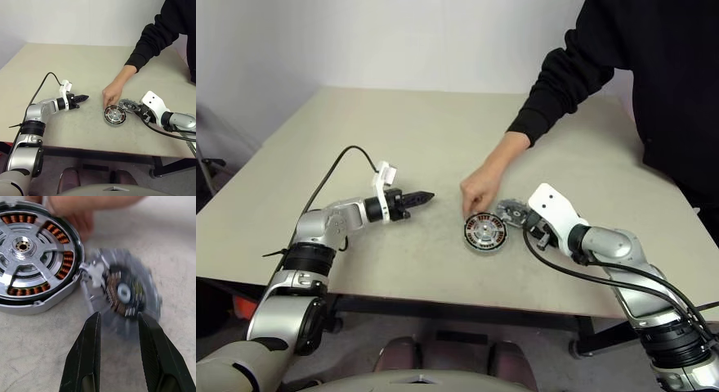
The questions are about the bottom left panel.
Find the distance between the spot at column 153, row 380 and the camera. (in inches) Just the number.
2.7

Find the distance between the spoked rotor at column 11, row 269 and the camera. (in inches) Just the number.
4.6

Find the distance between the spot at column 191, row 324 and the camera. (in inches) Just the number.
6.6

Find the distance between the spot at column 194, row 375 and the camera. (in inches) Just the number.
5.7

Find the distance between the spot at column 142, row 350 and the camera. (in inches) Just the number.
3.5

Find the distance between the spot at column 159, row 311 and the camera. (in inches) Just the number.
5.0

